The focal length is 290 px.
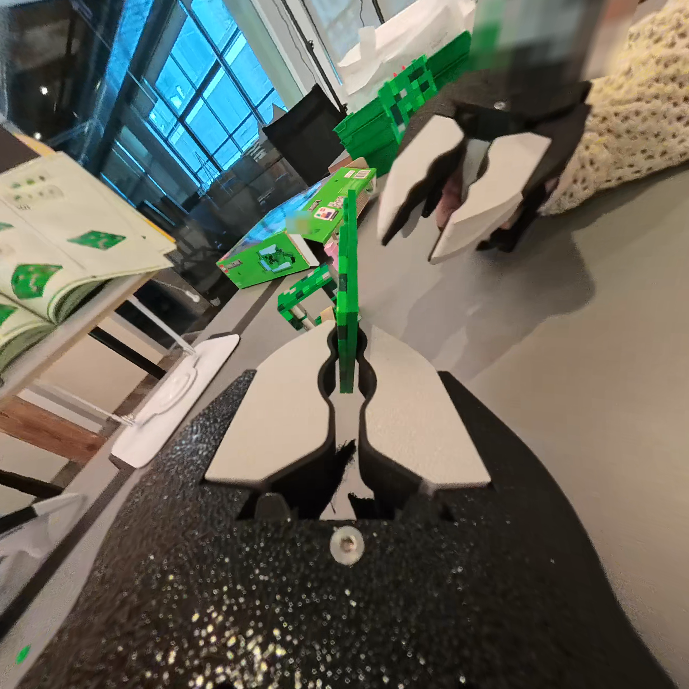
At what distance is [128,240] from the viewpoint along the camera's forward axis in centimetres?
39.6

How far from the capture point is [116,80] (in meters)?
3.772

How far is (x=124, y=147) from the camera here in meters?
4.538

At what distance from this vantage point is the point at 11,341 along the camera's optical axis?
11.48 inches

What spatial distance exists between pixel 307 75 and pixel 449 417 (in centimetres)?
468.6

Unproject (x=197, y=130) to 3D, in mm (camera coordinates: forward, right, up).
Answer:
(4436, -2260, 3285)

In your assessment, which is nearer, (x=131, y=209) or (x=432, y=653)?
(x=432, y=653)

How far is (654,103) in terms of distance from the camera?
188 millimetres

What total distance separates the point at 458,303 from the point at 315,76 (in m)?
4.474

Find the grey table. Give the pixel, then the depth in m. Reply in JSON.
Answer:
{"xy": [559, 335], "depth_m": 0.180}

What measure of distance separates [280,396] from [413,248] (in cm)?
32.0

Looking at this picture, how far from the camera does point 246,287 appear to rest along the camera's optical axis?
66.7cm

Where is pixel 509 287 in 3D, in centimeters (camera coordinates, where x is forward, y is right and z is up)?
(22.9, 13.0, 4.5)

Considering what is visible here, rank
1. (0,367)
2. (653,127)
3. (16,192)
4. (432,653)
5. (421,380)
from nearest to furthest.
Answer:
(432,653)
(421,380)
(653,127)
(0,367)
(16,192)

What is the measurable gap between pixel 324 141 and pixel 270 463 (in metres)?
1.882

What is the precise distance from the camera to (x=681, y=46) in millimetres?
179

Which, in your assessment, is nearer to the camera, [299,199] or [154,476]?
[154,476]

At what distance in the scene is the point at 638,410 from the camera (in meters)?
0.135
